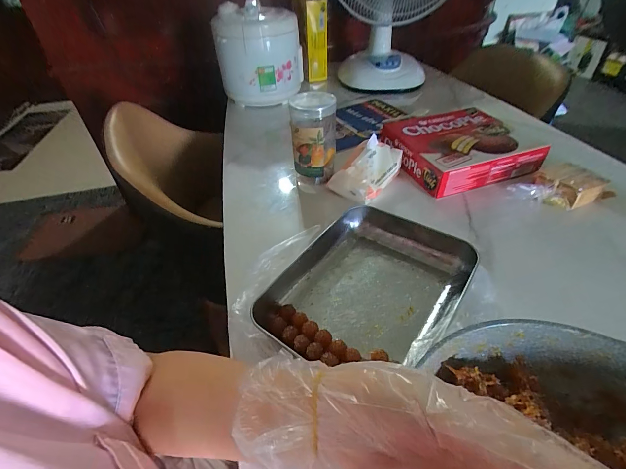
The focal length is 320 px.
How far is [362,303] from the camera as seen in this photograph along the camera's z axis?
0.41m

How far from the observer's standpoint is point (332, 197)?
653mm

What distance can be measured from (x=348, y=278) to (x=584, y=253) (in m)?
0.41

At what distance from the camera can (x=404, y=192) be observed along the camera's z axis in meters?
0.59

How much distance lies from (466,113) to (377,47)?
19.65 inches

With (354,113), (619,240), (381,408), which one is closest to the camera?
(381,408)

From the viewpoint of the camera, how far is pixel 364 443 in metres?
0.17

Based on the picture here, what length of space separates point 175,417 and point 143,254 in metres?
1.99

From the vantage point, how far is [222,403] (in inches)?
8.78

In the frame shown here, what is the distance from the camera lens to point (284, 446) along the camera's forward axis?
0.19 meters

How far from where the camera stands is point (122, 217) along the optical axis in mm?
1915

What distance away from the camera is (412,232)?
46.6cm

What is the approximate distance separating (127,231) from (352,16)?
5.632 ft

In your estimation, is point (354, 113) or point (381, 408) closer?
point (381, 408)

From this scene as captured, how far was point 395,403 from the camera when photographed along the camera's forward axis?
16.9 centimetres

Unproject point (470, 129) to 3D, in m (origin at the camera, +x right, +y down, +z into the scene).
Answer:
(0.323, -0.214, 0.646)

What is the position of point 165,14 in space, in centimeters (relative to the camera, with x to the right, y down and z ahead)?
(-42.2, -63.2, 90.7)

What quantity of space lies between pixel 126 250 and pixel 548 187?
2.11 m

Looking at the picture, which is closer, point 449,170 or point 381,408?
point 381,408

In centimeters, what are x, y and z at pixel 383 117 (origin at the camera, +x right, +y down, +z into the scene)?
(19.0, -31.8, 85.3)

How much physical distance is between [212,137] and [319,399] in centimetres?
92.9

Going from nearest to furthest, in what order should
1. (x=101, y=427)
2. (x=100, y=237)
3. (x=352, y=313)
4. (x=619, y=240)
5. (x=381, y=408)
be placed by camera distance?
(x=381, y=408) < (x=101, y=427) < (x=352, y=313) < (x=619, y=240) < (x=100, y=237)

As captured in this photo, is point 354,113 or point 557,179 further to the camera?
point 354,113
